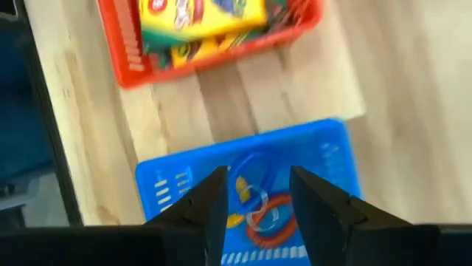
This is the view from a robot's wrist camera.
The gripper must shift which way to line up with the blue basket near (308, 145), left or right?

Confirmed: right.

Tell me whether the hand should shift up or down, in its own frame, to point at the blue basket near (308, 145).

Move the gripper down.

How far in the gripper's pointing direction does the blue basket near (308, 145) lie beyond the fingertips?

Approx. 9.1 cm.

